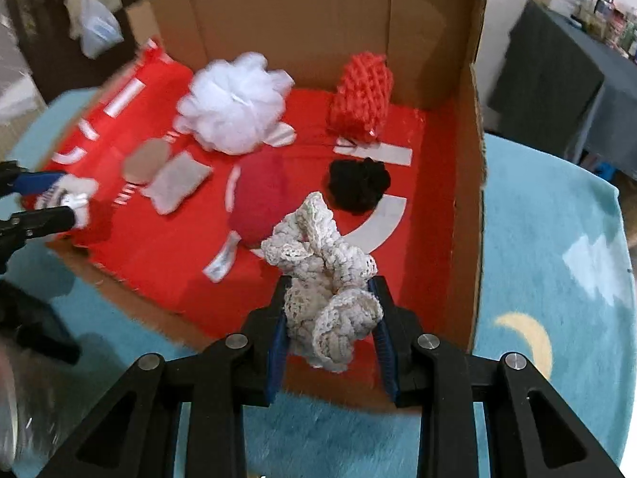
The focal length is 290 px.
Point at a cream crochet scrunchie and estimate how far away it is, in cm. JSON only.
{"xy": [330, 309], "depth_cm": 8.4}
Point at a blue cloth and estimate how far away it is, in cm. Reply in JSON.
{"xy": [328, 442], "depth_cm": 12.5}
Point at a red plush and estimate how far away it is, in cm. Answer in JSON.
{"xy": [357, 116], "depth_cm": 22.0}
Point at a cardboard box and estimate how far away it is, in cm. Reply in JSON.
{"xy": [307, 16], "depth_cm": 23.0}
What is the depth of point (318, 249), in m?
0.118
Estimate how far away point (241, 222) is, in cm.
18.4
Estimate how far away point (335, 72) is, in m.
0.273
